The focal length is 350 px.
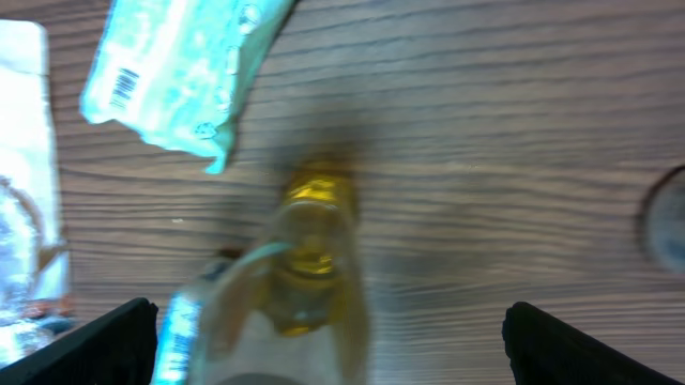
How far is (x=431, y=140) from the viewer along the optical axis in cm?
19.3

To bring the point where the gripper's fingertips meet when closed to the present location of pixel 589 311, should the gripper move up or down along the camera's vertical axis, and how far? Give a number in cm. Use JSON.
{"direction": "down", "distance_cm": 4.0}

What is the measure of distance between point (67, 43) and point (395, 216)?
203 mm

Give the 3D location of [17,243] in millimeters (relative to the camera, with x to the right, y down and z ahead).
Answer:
(-182, 30, 195)

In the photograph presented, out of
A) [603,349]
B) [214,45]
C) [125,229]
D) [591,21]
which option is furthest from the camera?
[125,229]

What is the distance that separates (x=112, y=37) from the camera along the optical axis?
0.531 ft

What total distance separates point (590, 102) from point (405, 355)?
183mm

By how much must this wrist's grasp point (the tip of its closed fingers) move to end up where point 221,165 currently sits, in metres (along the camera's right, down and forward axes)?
(-0.061, -0.048, 0.083)

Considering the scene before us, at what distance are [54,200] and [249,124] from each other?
0.124 m

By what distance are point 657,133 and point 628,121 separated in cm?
1.8

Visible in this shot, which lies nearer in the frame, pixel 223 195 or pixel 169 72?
pixel 169 72

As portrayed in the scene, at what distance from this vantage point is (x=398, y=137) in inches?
7.59

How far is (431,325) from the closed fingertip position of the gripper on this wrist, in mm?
142

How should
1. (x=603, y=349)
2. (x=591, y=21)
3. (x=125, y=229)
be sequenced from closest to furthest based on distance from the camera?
1. (x=603, y=349)
2. (x=591, y=21)
3. (x=125, y=229)

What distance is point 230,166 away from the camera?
0.647 ft

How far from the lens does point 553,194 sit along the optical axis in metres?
0.198

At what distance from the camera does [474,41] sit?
7.18 inches

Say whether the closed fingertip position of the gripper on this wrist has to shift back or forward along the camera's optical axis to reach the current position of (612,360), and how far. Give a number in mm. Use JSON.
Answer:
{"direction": "back", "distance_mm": 32}

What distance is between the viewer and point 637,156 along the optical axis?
7.60 inches

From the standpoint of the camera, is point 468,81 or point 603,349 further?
point 468,81

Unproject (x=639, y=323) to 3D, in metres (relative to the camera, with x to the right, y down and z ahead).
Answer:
(0.185, 0.082, 0.212)

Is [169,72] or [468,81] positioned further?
[468,81]

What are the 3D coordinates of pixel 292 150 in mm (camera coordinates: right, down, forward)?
(-26, -23, 195)

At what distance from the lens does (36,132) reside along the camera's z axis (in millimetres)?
189

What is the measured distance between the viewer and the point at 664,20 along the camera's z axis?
0.179m

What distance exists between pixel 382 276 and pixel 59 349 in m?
0.165

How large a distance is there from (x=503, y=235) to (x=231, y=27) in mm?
182
